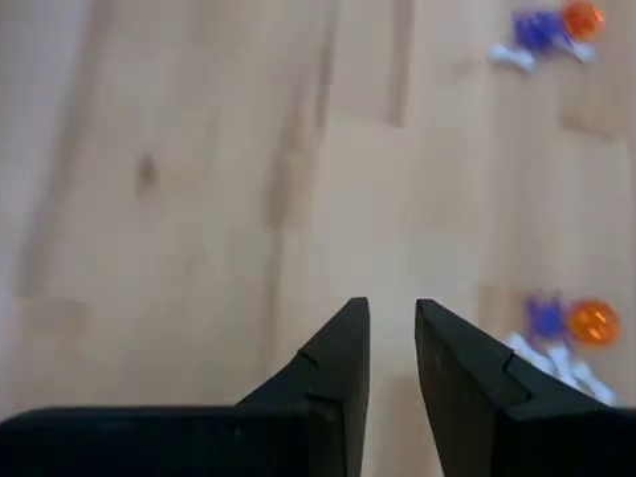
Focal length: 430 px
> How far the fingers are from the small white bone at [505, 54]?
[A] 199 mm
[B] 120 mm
A
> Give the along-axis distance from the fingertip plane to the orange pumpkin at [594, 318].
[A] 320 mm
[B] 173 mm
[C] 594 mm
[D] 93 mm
D
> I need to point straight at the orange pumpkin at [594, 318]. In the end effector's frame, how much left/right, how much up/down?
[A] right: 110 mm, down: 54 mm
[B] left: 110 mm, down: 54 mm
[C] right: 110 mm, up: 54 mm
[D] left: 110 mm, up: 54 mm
A
